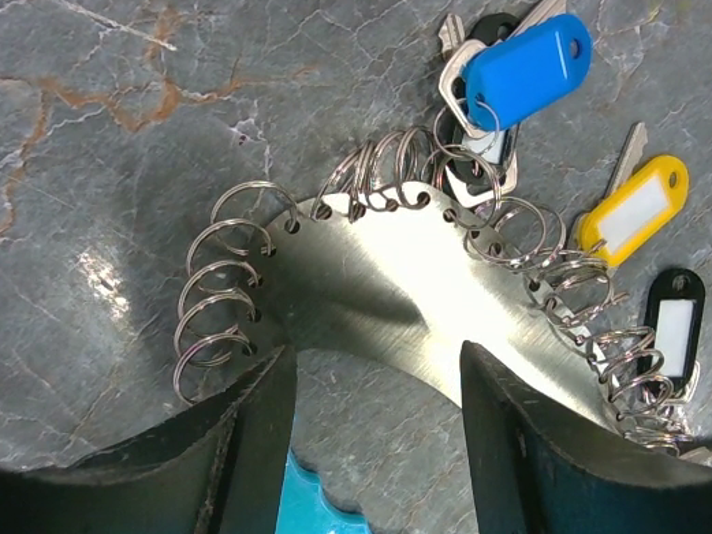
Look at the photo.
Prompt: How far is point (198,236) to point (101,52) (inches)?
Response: 1.9

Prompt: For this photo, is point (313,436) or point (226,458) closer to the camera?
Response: point (226,458)

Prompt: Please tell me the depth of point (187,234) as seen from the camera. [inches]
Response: 5.6

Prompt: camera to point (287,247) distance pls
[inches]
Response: 5.9

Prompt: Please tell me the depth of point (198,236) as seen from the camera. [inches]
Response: 5.6

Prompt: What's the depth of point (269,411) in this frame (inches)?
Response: 4.4

